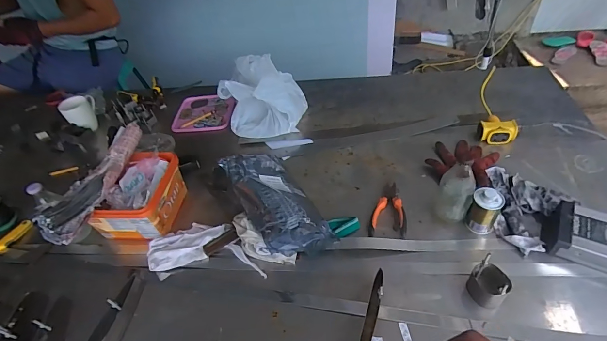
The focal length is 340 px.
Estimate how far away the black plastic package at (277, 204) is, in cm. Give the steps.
Endpoints: (240, 154), (308, 253)
Physical size ~ 27.3 cm
Size in the image = sqrt((308 - 240)**2 + (253 - 154)**2) = 120 px
Distance = focal length * physical size / size in the image = 340 * 27.3 / 120 = 77.3 cm
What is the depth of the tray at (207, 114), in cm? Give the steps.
Endpoints: (175, 116), (232, 112)
Physical size ~ 18.7 cm
Size in the image = sqrt((232 - 175)**2 + (116 - 112)**2) = 57 px
Distance = focal length * physical size / size in the image = 340 * 18.7 / 57 = 111.5 cm
